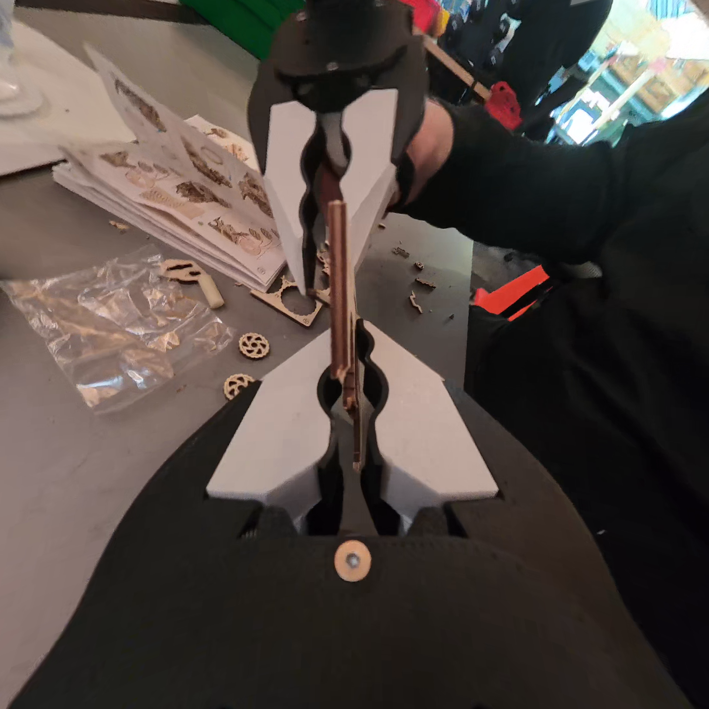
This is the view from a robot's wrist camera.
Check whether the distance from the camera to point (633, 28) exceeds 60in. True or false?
True

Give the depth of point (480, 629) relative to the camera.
1.7in

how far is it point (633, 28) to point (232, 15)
245.1in

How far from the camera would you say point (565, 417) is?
9.7in

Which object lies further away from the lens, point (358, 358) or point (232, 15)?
Point (232, 15)

